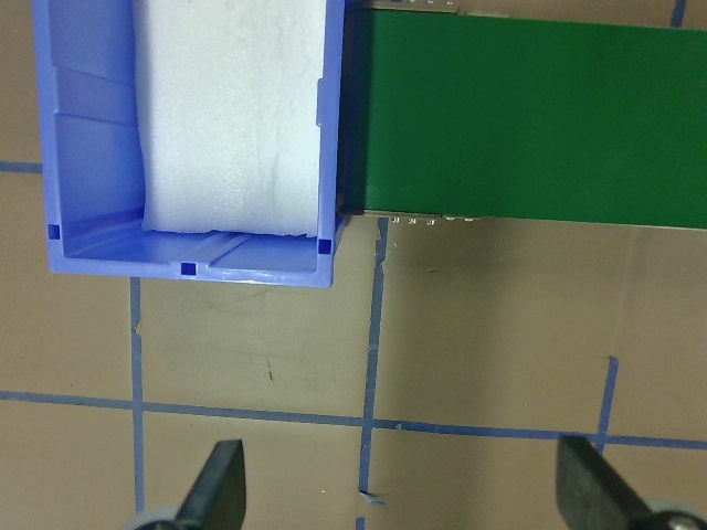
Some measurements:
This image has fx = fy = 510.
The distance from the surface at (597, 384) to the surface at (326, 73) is 40 centimeters.
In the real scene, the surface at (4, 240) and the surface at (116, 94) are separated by 21 centimeters, point to point.
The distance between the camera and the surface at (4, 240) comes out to 50 centimeters.
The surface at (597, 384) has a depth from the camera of 52 centimeters.
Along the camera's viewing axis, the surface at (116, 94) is 41 centimeters out.
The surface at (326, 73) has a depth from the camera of 33 centimeters.
